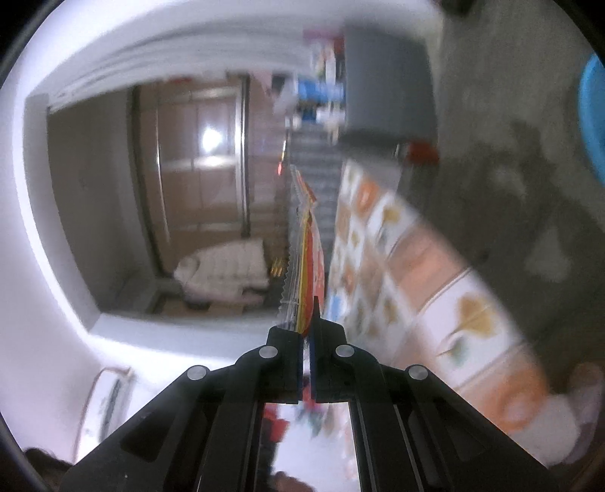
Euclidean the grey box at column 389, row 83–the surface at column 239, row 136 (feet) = 5.7
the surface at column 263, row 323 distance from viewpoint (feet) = 5.8
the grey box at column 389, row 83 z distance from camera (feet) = 2.3
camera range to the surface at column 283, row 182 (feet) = 7.6
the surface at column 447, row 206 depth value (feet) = 2.5
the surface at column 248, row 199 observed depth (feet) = 7.7
